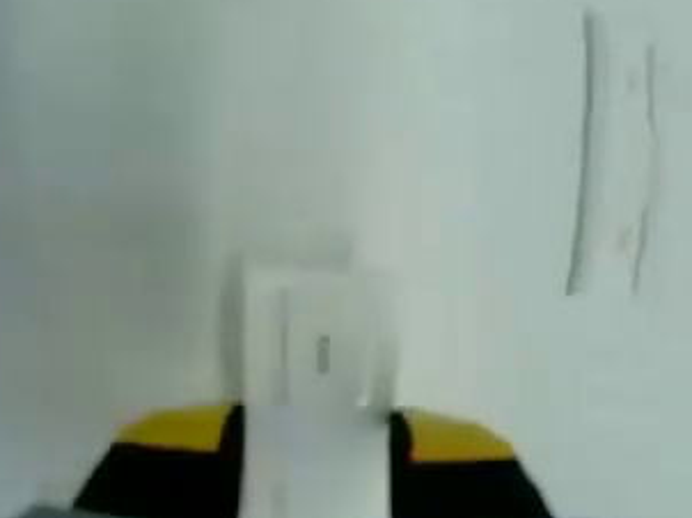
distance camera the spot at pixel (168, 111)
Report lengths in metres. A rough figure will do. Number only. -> 0.14
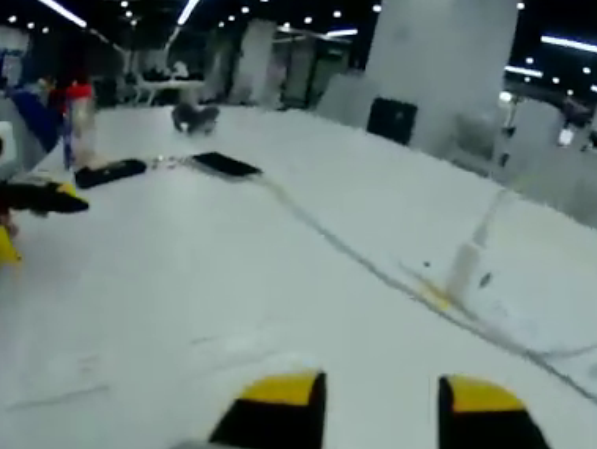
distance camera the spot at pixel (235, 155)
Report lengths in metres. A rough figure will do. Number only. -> 0.75
